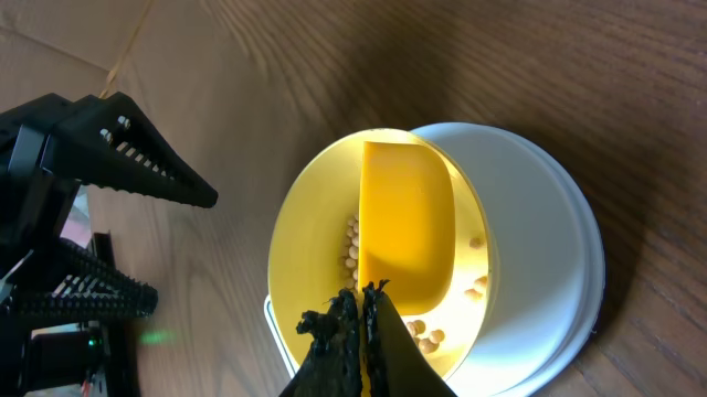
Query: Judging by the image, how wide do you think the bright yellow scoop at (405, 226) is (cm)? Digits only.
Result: 3.1
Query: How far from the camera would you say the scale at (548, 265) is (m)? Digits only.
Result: 0.150
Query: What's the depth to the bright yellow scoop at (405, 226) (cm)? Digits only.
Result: 11.5
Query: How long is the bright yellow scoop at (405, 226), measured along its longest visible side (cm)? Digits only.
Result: 5.7
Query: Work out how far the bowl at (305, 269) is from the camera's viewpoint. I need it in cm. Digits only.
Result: 19.8
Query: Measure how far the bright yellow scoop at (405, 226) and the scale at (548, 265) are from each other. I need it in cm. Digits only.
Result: 7.7
